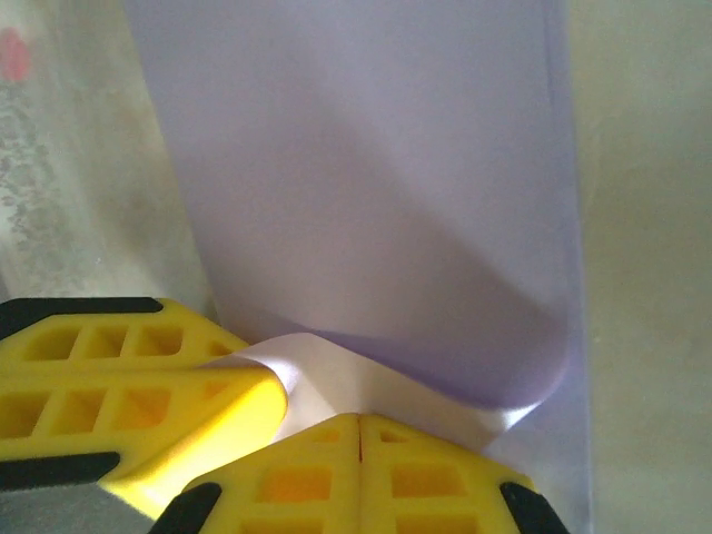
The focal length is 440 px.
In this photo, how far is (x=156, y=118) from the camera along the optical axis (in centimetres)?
11.9

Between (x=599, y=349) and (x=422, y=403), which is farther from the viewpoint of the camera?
(x=422, y=403)

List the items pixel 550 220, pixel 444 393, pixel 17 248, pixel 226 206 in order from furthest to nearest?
pixel 17 248
pixel 226 206
pixel 444 393
pixel 550 220

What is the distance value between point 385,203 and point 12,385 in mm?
84

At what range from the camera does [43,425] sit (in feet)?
0.273

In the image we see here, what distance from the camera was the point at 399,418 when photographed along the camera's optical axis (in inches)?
3.29

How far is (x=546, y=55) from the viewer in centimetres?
4.9

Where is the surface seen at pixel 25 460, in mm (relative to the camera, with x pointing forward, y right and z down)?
(78, -59, 34)

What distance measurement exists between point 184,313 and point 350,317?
52 millimetres

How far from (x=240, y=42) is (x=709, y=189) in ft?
0.263

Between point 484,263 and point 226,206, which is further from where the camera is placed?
point 226,206

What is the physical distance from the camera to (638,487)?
0.186 feet

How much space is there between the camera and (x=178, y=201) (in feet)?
0.410

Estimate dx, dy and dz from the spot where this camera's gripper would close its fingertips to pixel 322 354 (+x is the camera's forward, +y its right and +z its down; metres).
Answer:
(0.002, -0.008, -0.017)

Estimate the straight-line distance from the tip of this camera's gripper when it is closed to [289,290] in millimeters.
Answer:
35

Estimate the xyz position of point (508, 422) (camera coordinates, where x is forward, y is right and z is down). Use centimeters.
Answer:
(6.7, 2.4, 2.3)

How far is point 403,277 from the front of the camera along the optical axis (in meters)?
0.074

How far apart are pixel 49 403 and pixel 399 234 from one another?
7.8 centimetres

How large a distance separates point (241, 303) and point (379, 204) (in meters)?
0.059

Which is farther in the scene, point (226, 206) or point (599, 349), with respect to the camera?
point (226, 206)

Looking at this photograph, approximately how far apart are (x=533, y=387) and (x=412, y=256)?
27 millimetres

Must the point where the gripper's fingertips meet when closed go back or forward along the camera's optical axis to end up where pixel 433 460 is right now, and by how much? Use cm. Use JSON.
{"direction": "back", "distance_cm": 2.2}

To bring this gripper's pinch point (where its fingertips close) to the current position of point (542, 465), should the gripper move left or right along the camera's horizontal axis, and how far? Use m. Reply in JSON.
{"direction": "right", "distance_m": 0.028}

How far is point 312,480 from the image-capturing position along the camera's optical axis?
0.234ft

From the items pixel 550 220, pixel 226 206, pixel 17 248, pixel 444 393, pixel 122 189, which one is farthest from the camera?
pixel 17 248

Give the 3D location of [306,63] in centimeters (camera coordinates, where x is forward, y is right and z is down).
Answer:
(7.5, -0.9, -3.6)

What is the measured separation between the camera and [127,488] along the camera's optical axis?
7.8 cm
